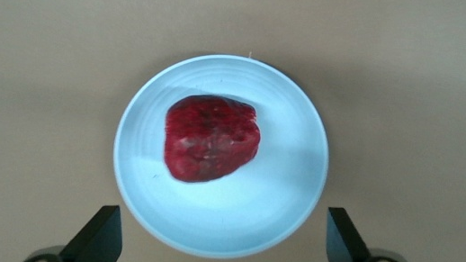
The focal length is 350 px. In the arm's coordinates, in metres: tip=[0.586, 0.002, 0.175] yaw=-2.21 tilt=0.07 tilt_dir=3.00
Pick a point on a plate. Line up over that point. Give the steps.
Plate: pixel (239, 213)
Going straight down, the gripper lands at: (228, 152)
Offset right in the image ≈ 0.008 m
Offset up in the image ≈ -0.086 m
Image right, in the arm's axes = (cos(yaw), sin(yaw)) = (cos(-2.21), sin(-2.21)) = (-0.597, -0.803)
Image up, in the arm's axes = (-sin(yaw), cos(yaw)) = (0.803, -0.597)
Move = offset right × image right + offset up × image up = 0.008 × (-0.597, -0.803) + (-0.086) × (0.803, -0.597) = (-0.074, 0.045) m
Target = tip + move = (0.586, 0.002) + (-0.074, 0.045) = (0.512, 0.047) m
Distance to move = √((-0.074)² + 0.045²) = 0.087 m
Lined up already (within 0.02 m)? 0.087 ≥ 0.02, so no
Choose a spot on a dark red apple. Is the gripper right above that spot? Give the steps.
Dark red apple: pixel (211, 131)
Going straight down, the gripper lands at: (228, 152)
Offset right in the image ≈ -0.012 m
Offset up in the image ≈ 0.018 m
Image right, in the arm's axes = (cos(yaw), sin(yaw)) = (cos(-2.21), sin(-2.21)) = (-0.597, -0.803)
Image up, in the arm's axes = (-sin(yaw), cos(yaw)) = (0.803, -0.597)
Move = offset right × image right + offset up × image up = -0.012 × (-0.597, -0.803) + 0.018 × (0.803, -0.597) = (0.022, -0.001) m
Target = tip + move = (0.586, 0.002) + (0.022, -0.001) = (0.608, 0.001) m
Distance to move = √(0.022² + (-0.001)²) = 0.022 m
Lined up (within 0.02 m)? 0.022 ≥ 0.02, so no
